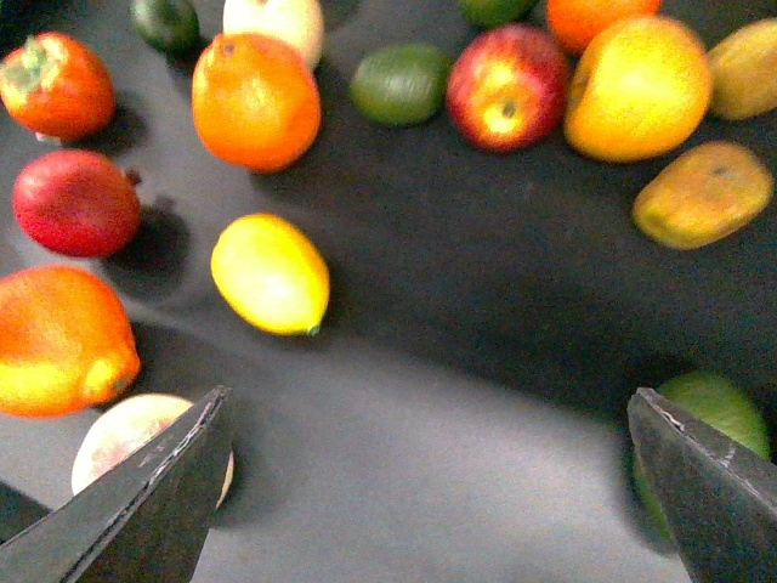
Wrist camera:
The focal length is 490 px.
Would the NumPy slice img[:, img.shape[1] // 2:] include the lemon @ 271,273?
no
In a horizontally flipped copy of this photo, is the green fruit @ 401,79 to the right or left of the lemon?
left
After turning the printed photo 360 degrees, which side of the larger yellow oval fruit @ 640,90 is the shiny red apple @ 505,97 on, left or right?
left
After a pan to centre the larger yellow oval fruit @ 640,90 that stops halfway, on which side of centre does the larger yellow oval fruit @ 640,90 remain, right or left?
right
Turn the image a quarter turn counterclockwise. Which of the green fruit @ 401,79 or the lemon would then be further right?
the lemon
